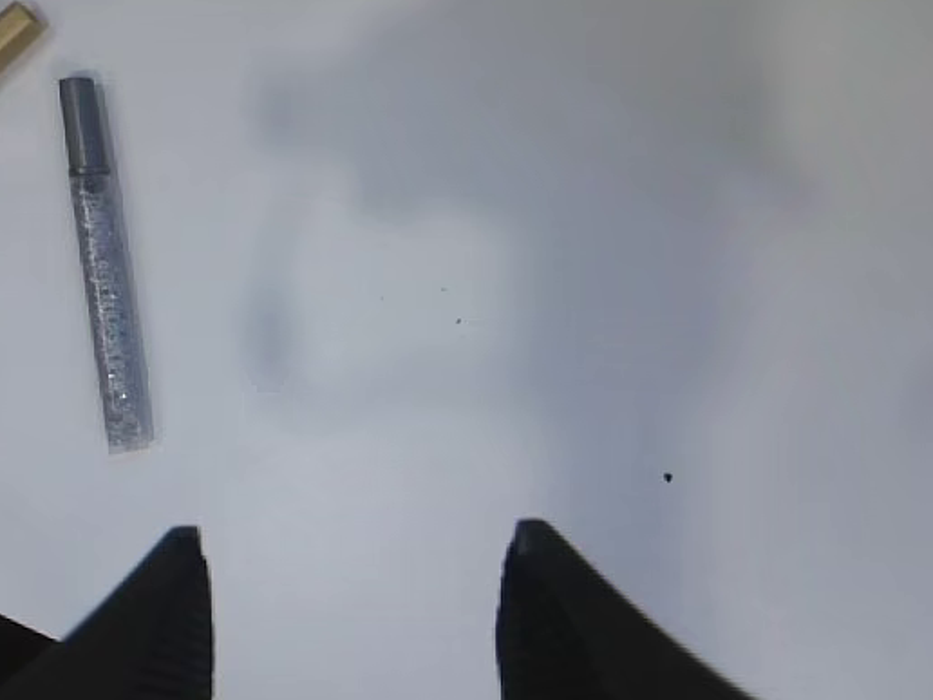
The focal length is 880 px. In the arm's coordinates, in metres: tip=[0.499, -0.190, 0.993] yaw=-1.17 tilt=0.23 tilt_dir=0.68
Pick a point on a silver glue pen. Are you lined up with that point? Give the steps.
Silver glue pen: at (103, 263)
Going straight down, the gripper lands at: (375, 317)
Offset right in the picture ≈ -0.094 m
Offset up in the picture ≈ 0.020 m
Picture right, in the arm's axes = (cos(yaw), sin(yaw)) = (cos(-1.17), sin(-1.17)) = (0.390, -0.921)
Picture up, in the arm's axes = (-sin(yaw), cos(yaw)) = (0.921, 0.390)
Move = offset right × picture right + offset up × picture up = -0.094 × (0.390, -0.921) + 0.020 × (0.921, 0.390) = (-0.018, 0.094) m
Goal = tip + move = (0.499, -0.190) + (-0.018, 0.094) = (0.481, -0.096) m
Distance to move = √((-0.018)² + 0.094²) = 0.096 m
Lined up (within 0.02 m)? 0.096 ≥ 0.02, so no
